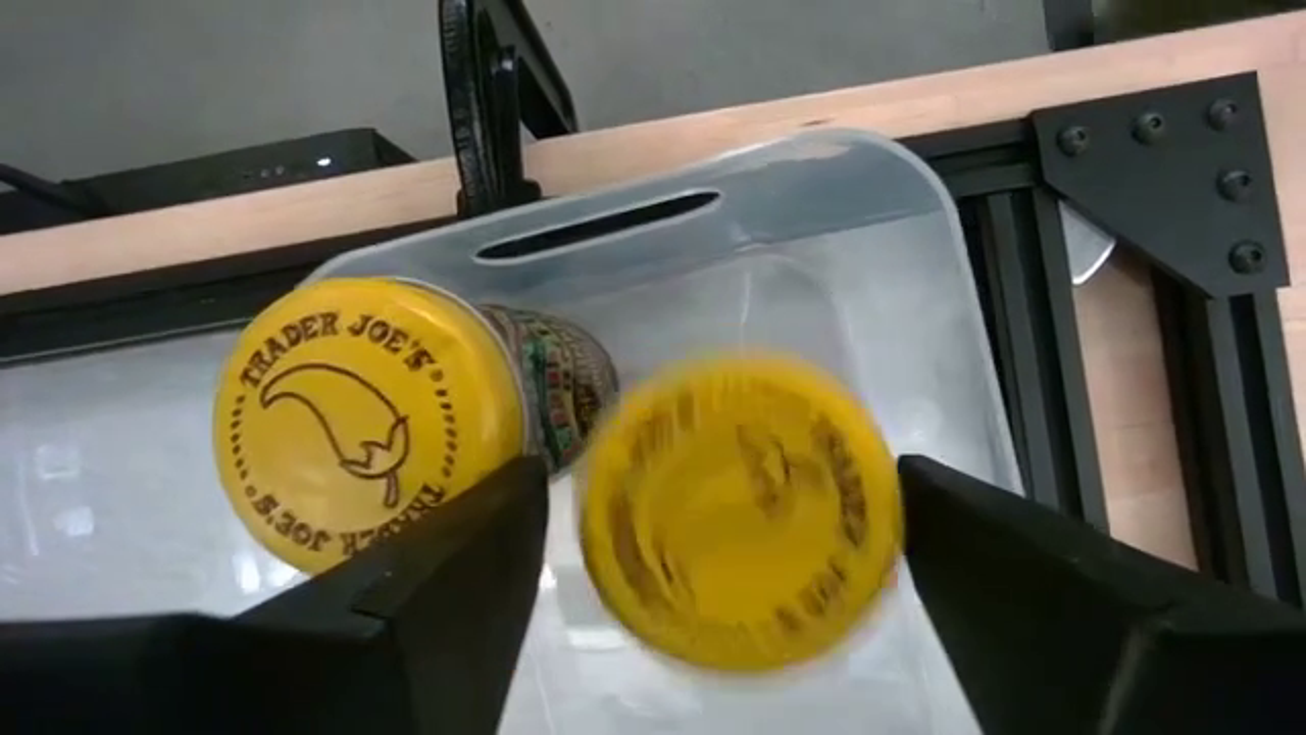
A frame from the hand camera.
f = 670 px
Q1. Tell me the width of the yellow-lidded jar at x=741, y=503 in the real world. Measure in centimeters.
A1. 4.7

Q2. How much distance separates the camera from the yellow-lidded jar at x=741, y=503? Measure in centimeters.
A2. 9.7

